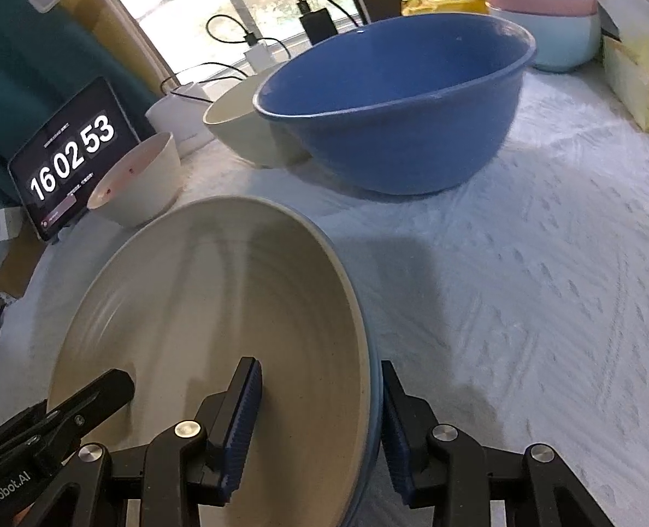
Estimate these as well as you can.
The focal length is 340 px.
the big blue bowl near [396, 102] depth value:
11 cm
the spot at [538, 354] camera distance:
12 cm
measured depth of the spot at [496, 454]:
7 cm
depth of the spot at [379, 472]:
11 cm
